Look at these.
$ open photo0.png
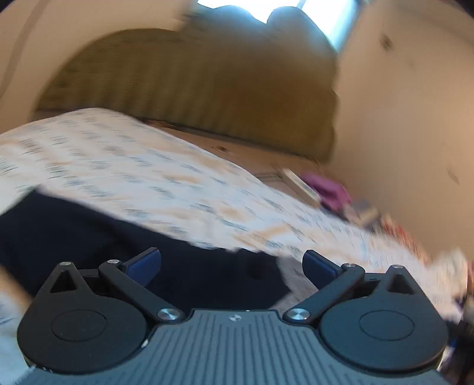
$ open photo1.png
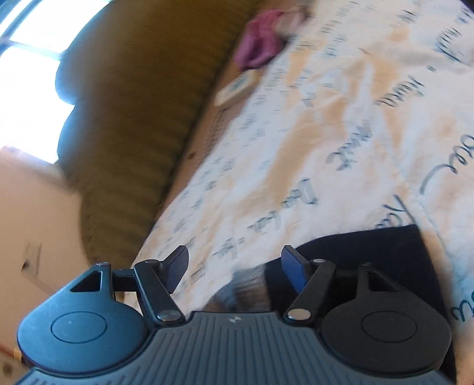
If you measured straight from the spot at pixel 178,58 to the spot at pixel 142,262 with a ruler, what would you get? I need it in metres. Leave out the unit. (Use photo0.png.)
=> 0.733
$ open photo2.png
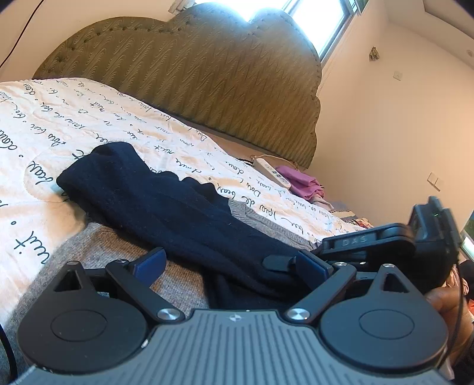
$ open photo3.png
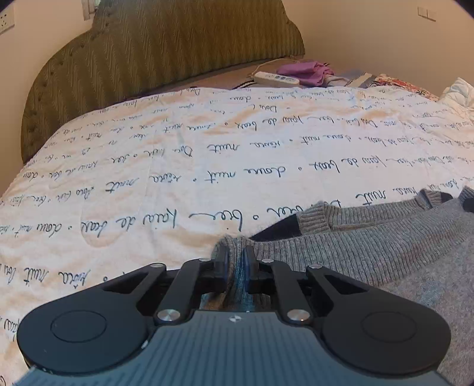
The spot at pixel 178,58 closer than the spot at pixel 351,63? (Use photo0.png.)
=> Yes
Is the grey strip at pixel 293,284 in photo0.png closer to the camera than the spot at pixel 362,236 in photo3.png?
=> No
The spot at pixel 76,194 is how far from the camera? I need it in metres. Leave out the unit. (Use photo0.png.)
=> 0.226
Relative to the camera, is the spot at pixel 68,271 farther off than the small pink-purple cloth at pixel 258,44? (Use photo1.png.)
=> Yes
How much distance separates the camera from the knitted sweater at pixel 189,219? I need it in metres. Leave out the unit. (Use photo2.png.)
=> 0.205
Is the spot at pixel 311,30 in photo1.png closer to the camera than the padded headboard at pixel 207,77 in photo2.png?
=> Yes
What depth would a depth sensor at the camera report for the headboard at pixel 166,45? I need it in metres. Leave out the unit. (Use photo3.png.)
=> 0.730
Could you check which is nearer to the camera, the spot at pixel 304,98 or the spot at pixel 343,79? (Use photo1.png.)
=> spot at pixel 343,79
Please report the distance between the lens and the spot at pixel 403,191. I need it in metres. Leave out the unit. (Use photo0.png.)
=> 1.533
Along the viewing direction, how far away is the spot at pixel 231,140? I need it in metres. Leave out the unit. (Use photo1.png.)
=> 0.343
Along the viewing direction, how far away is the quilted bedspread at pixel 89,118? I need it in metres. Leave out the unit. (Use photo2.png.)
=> 0.294
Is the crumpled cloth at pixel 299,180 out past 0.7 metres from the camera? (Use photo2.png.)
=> Yes
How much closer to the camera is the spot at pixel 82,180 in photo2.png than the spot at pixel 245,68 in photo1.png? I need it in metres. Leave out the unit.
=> 0.439
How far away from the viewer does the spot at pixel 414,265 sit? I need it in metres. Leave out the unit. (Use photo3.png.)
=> 0.128
